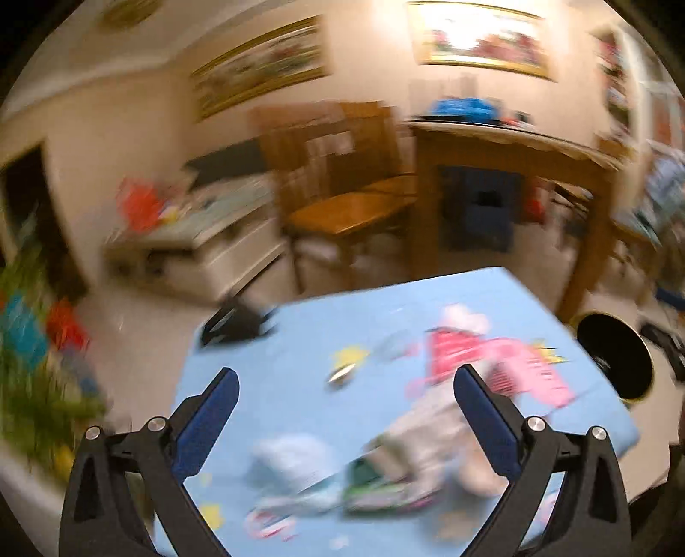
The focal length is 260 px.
Q1. How much distance separates the camera from the spot at (x=287, y=102)? (Unit: m)
A1. 2.09 m

Q2. Which is further into the scene, the spot at (x=522, y=258) or the spot at (x=416, y=270)?
A2. the spot at (x=522, y=258)

Q3. Relative to the spot at (x=255, y=462), how far back does the spot at (x=187, y=161) sit? (Unit: m)
A3. 2.49 m

